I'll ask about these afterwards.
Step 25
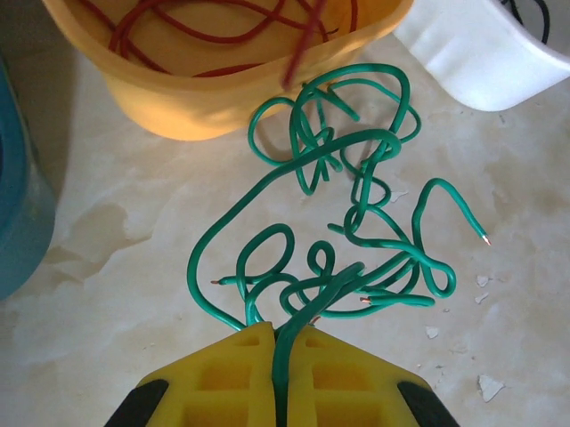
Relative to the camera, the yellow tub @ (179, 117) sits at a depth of 5.9 inches.
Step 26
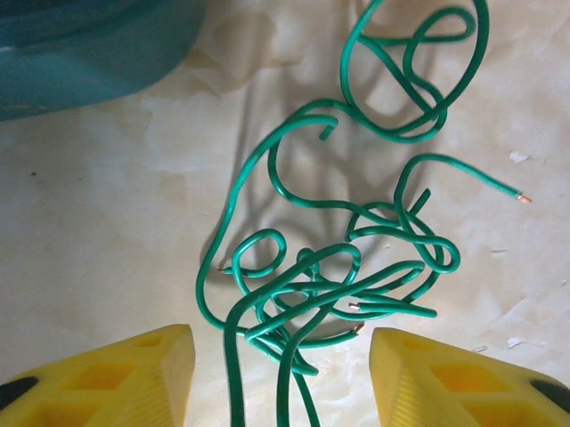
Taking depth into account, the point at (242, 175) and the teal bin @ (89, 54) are 2.6 inches apart.
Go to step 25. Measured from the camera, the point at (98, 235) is 6.3 inches away.
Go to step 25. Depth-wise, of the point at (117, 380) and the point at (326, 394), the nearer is the point at (326, 394).
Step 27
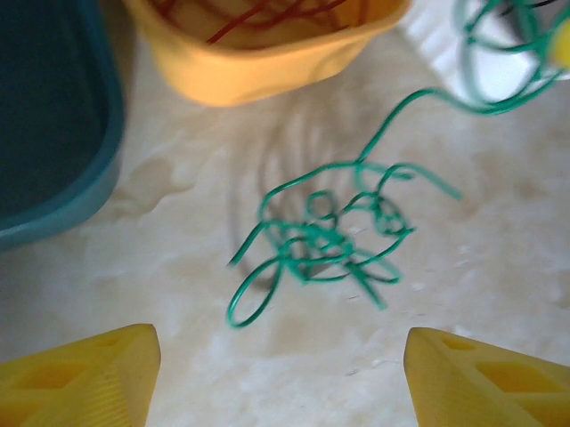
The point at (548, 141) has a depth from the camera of 11.4 inches.
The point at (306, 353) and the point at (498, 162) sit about 8.2 inches from each other.
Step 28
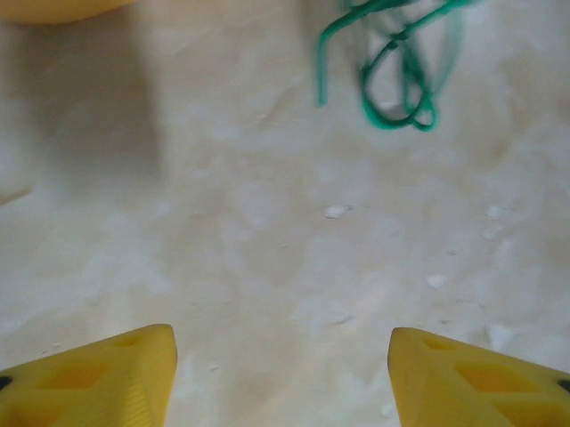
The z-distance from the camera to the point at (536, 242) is 6.7 inches.
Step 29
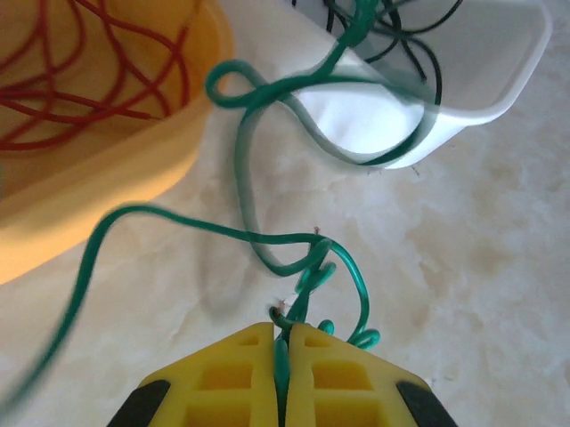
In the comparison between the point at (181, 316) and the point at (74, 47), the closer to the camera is the point at (181, 316).
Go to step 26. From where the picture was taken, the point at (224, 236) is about 5.2 inches away.
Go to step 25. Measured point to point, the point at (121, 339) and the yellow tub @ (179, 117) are 3.9 inches apart.
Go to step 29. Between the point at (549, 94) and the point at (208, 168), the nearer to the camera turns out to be the point at (208, 168).
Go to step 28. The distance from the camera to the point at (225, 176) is 5.0 inches.
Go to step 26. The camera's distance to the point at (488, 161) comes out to 5.9 inches.
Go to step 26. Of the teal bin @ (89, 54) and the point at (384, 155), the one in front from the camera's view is the teal bin @ (89, 54).
